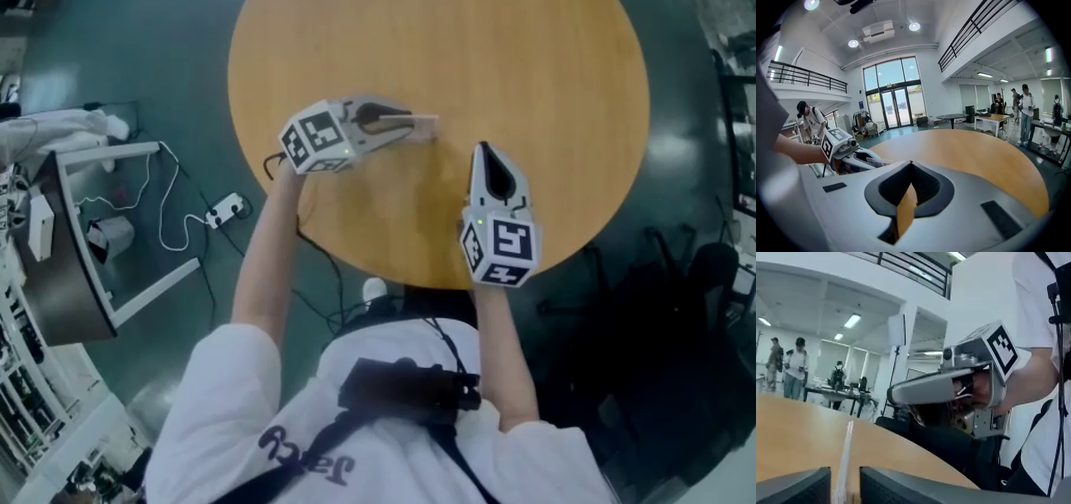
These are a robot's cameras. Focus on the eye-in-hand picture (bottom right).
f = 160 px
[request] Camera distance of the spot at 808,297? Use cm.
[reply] 279.1
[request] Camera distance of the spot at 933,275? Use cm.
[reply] 303.0
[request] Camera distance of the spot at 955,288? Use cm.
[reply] 297.6
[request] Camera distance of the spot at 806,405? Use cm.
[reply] 49.1
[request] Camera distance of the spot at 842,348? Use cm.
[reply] 484.6
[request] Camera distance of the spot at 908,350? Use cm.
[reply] 257.0
